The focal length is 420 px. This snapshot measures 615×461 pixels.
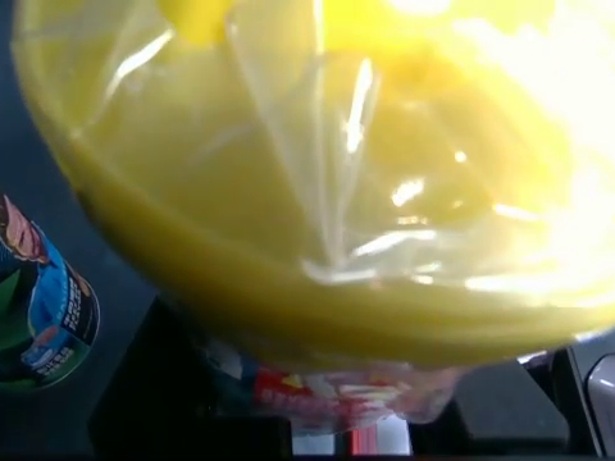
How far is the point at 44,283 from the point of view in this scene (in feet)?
0.512

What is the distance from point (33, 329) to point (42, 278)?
0.071 ft

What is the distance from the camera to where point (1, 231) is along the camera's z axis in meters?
0.127

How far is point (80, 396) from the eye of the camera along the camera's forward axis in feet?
0.649

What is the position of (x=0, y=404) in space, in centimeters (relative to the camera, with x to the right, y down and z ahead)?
(-15.4, 8.7, 19.4)

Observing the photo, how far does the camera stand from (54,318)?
168mm

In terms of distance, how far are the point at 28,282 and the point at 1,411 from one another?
0.098m

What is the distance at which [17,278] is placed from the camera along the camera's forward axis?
138 millimetres

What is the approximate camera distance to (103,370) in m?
0.205

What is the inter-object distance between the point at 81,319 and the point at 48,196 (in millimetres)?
103

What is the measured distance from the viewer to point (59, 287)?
17.0cm

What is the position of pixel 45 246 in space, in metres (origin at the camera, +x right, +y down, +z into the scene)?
(-0.108, 0.007, 0.163)

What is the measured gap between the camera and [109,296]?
224mm

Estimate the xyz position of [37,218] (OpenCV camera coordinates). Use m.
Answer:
(-0.166, -0.008, 0.242)

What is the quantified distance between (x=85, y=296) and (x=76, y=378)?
0.141 ft

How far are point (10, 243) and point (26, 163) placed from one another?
16.4 centimetres

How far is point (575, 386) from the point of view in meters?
0.390
